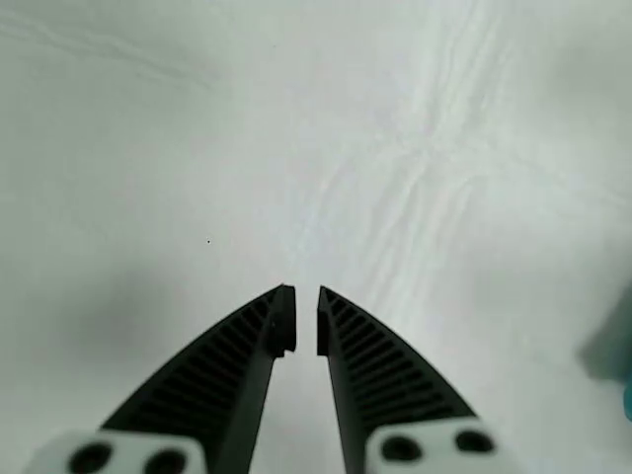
Ranking the spot at pixel [484, 110] and the spot at pixel [311, 366] by distance from the camera, which comes out farther? The spot at pixel [311, 366] sits farther back.
Please determine whether the spot at pixel [418, 204] is closer to the camera than the spot at pixel [382, 409]. no
Give me the range from the camera to the spot at pixel [430, 335]. It's about 22.5 cm away.
distance the spot at pixel [418, 204] and the spot at pixel [311, 366] Just about 10.0 cm.
what is distance of the spot at pixel [499, 78] to the camera 19.8 cm from the camera.
Please determine how far apart the spot at pixel [382, 409] and the spot at pixel [499, 78] are. My estimate is 16.8 cm.
Find the depth of the spot at pixel [567, 362]. Around 22.3 cm.
